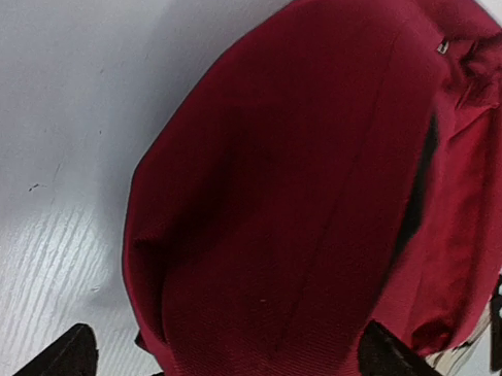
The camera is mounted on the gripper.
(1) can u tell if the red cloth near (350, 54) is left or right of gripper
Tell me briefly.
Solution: right
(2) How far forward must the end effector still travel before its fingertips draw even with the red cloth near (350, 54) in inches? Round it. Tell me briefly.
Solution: I'd say 3 inches.
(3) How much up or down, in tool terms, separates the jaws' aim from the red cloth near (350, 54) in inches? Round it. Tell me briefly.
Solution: Offset is 3 inches up.
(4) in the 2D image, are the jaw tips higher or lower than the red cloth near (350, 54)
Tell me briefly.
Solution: The jaw tips are lower in the 2D image.
